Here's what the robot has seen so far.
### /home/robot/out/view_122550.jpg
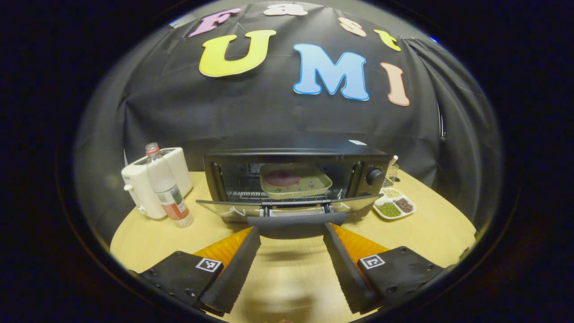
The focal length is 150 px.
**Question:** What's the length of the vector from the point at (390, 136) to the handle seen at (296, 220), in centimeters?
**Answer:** 70.3cm

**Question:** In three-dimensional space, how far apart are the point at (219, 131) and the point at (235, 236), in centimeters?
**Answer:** 50.0cm

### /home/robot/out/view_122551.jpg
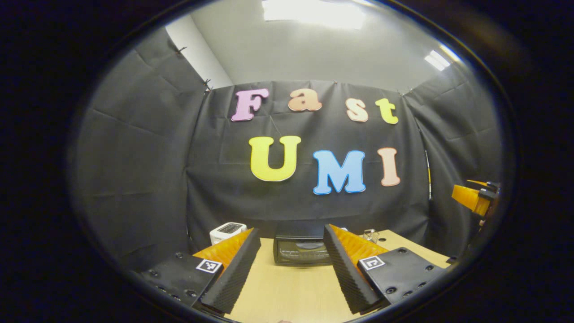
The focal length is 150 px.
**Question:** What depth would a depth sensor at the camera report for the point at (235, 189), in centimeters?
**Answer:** 90.7cm

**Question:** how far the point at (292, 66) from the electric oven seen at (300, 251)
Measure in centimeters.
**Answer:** 301.2cm

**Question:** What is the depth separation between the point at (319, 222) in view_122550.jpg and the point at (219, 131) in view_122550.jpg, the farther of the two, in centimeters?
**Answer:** 35.9cm

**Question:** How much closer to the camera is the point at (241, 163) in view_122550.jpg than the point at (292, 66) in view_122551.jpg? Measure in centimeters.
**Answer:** 191.4cm

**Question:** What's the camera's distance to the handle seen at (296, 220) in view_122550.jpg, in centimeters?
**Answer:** 14.6cm

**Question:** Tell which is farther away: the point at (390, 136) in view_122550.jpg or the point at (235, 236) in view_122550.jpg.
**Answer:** the point at (390, 136) in view_122550.jpg

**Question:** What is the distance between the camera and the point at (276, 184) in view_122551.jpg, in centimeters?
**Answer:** 90.6cm

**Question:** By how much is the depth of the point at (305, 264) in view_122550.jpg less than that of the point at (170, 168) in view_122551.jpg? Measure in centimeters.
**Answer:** 53.1cm

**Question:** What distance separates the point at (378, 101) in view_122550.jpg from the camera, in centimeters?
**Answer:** 51.8cm

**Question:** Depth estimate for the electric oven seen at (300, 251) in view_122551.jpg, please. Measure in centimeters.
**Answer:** 50.4cm

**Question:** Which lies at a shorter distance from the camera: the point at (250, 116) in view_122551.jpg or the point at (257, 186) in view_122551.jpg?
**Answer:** the point at (257, 186) in view_122551.jpg

